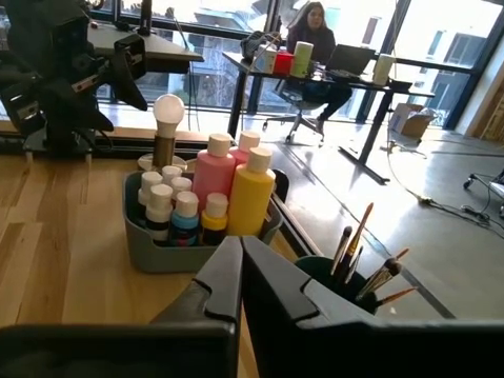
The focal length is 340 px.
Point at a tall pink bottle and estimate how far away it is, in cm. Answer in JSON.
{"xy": [217, 163], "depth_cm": 42.6}
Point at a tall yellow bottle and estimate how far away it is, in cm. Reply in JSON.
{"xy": [254, 175], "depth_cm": 40.8}
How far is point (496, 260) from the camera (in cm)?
217.5
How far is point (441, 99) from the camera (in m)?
4.607
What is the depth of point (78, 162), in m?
0.667
